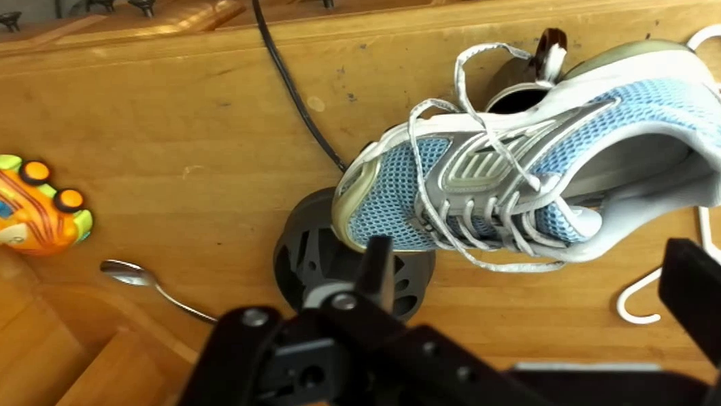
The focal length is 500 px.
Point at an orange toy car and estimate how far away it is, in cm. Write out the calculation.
Pixel: (42, 210)
Edges: (42, 163), (42, 255)
Apparent span = 255 - 163 = 92 px
Actual span: about 10.5 cm
Depth = focal length * actual span / apparent span = 500 * 10.5 / 92 = 57.1 cm
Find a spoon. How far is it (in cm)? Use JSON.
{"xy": [131, 272], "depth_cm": 62.6}
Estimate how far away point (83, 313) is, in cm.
68.4
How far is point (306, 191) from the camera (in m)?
0.529
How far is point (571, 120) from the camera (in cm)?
27.5
